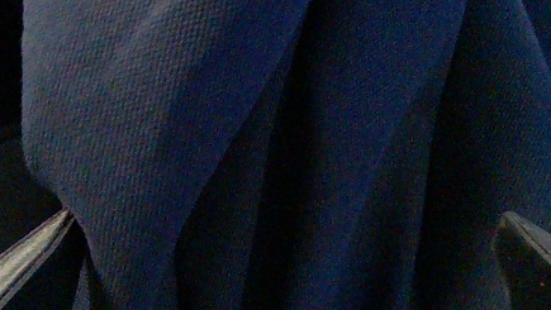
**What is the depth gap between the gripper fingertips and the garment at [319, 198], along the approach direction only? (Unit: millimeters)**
9 millimeters

